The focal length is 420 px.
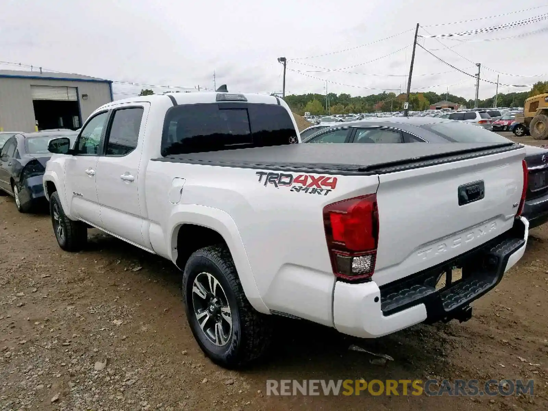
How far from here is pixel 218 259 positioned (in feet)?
9.16

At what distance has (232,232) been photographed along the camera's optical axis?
8.43 feet

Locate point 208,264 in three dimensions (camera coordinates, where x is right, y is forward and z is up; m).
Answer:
(-0.45, 2.86, -0.40)

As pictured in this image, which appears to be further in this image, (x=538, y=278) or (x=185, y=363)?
(x=538, y=278)

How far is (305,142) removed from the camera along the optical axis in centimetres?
723

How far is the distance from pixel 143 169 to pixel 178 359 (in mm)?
1569

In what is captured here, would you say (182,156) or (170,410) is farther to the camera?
(182,156)

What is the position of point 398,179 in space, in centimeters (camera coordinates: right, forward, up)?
(64, 212, 13)

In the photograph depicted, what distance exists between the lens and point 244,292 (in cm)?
264

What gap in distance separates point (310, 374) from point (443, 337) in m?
1.21

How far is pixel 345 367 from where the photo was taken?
2988mm

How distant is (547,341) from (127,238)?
3744 mm

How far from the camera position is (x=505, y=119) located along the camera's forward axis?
95.9 ft

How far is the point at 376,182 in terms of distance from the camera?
2.03 meters

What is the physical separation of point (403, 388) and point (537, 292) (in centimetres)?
230

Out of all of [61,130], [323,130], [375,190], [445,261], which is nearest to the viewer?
[375,190]

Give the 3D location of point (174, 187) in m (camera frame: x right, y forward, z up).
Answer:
(-0.75, 3.13, 0.14)

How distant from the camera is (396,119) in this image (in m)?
6.64

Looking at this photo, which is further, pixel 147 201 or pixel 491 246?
pixel 147 201

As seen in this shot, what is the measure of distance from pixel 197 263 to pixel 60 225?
3.73 m

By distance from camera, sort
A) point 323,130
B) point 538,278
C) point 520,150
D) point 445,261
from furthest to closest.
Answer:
point 323,130, point 538,278, point 520,150, point 445,261

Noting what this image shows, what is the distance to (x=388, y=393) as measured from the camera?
8.88ft

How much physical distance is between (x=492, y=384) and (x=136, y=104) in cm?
368
